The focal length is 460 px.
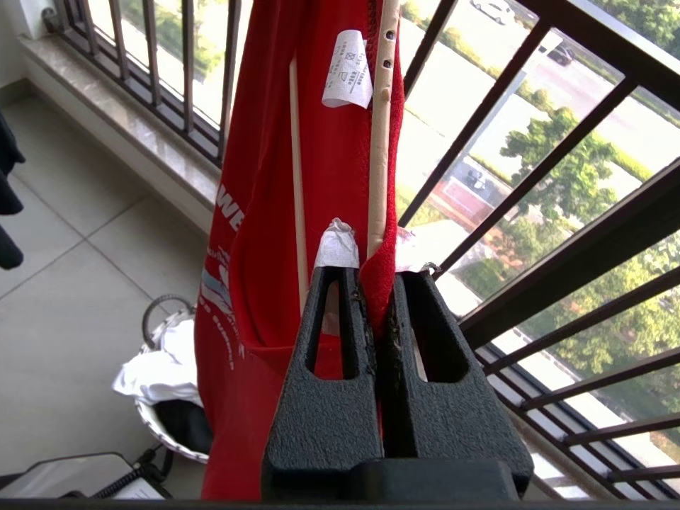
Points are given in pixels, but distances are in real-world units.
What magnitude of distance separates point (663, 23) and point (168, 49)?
113.5 centimetres

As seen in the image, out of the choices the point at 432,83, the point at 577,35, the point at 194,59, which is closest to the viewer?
the point at 577,35

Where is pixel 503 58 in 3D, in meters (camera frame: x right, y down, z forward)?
(0.260, -0.314, 0.735)

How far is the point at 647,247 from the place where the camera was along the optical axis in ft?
2.32

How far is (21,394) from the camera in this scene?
1139 mm

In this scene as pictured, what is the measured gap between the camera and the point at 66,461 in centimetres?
90.6

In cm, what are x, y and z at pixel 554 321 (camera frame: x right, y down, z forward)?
(43.4, 13.6, 93.2)

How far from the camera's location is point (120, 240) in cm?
139.6

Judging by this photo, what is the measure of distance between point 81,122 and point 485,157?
1.30 m

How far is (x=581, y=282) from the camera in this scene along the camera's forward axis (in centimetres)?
81.5

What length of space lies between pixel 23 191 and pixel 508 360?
149.1 cm

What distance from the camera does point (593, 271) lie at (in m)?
0.79

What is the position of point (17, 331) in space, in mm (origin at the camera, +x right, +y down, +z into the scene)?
(-880, 208, 1211)

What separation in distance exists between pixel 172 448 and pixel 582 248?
853mm

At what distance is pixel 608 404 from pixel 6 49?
75.27 inches

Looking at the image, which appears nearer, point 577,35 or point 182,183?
point 577,35

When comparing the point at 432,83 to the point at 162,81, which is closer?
the point at 432,83

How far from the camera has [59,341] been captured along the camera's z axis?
4.006 ft

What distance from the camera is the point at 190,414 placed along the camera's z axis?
0.96 meters

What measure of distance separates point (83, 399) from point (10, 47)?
1106mm

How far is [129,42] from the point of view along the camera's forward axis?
1.31 m

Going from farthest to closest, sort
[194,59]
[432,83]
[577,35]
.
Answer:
[194,59]
[432,83]
[577,35]
